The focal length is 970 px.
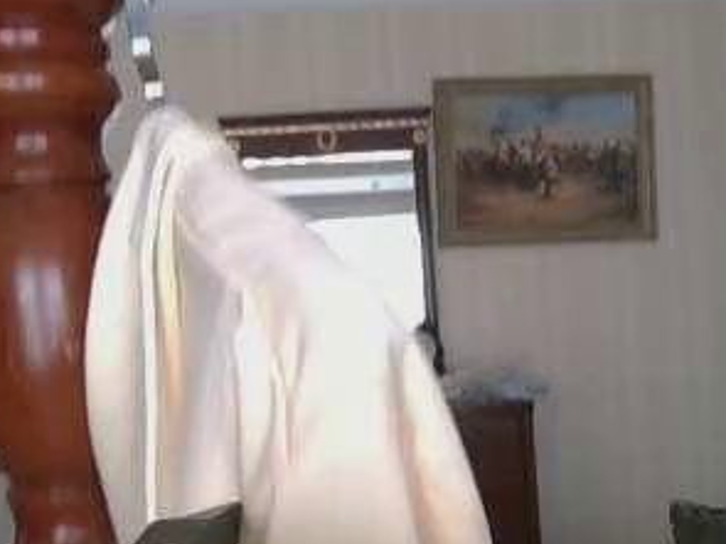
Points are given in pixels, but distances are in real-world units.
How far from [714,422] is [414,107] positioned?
1.612 meters

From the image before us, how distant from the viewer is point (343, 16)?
3550mm

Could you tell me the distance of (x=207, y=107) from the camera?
3.485 meters

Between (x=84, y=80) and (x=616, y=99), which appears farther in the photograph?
(x=616, y=99)

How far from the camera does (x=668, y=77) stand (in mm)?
3594

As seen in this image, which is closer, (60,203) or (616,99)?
(60,203)

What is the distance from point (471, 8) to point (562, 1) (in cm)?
34.3

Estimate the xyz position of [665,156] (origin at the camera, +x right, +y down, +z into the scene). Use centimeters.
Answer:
(113.0, -43.1, 357.9)

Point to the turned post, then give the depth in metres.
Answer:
(23, 190), 0.415 metres

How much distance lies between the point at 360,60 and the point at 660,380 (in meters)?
1.612

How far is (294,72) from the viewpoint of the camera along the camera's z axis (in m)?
3.533

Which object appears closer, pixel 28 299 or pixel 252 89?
pixel 28 299

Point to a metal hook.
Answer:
(139, 20)

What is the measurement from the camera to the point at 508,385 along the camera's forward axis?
9.998 ft

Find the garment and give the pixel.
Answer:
(269, 412)

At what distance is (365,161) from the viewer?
3480 millimetres

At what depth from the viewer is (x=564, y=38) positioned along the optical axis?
3.584 m

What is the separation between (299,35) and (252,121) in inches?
14.61

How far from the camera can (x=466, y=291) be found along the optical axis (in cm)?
352.1

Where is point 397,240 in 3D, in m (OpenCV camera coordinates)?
(0.127, -0.113, 3.477)
